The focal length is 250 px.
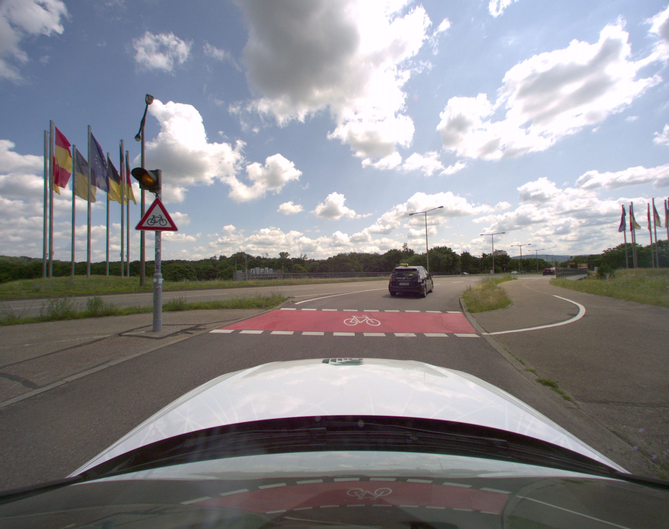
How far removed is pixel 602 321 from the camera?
241 inches

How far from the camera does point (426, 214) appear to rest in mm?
38852

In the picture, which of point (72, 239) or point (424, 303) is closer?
point (424, 303)

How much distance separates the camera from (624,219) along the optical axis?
72535mm

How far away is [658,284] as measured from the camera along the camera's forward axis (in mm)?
11270

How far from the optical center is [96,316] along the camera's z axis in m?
6.45

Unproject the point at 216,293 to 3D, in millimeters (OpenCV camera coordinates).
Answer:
(-6878, 1684, 14084)

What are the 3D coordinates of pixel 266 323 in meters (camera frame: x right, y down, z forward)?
(-1.91, 1.56, 6.59)

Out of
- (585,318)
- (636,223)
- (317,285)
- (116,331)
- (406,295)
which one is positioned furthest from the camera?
(636,223)

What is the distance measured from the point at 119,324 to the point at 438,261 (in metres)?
79.7

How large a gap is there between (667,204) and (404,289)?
104444 millimetres

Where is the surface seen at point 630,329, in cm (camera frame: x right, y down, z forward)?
(621, 141, 535)

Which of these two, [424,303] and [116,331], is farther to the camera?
[424,303]

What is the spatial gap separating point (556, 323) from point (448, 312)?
2829 mm

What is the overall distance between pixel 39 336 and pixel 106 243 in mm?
43680

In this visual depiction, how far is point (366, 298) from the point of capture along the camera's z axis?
11.9 meters

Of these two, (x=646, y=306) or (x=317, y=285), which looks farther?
(x=317, y=285)

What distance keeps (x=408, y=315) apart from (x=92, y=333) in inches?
307

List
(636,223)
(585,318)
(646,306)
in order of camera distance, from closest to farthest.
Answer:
(585,318)
(646,306)
(636,223)

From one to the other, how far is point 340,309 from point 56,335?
6763 millimetres

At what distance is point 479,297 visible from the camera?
10185 mm

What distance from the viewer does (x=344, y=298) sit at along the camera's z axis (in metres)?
11.7

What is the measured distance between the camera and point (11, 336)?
4.78m
